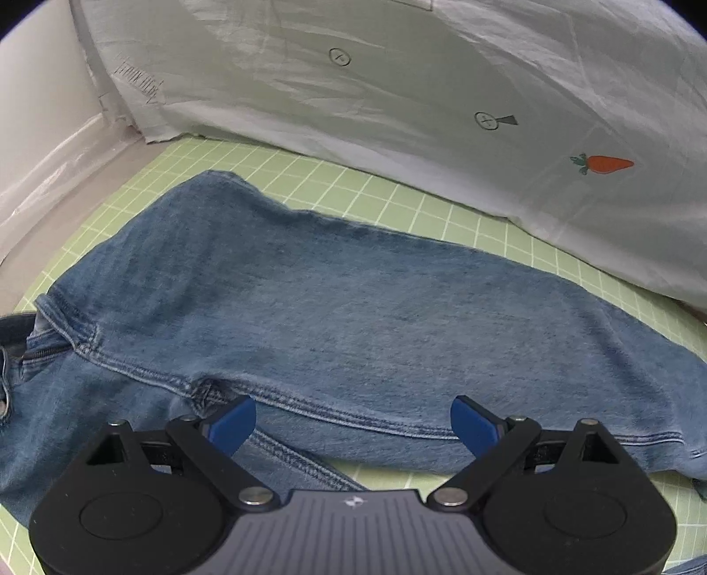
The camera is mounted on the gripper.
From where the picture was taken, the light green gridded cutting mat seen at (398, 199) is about 38 cm away.
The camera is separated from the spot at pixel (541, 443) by 8 cm.
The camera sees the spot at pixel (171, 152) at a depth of 43 cm.
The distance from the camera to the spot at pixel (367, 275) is 31 cm.
